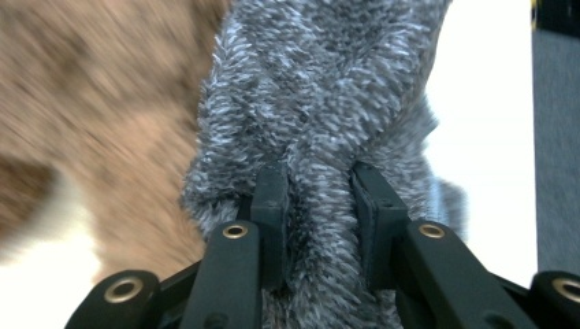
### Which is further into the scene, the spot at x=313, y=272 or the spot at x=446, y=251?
the spot at x=313, y=272

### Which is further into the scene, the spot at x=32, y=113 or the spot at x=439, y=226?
the spot at x=32, y=113

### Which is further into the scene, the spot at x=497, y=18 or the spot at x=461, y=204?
the spot at x=497, y=18

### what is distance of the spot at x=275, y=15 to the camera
0.116 m

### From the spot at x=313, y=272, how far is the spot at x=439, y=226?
0.037 m

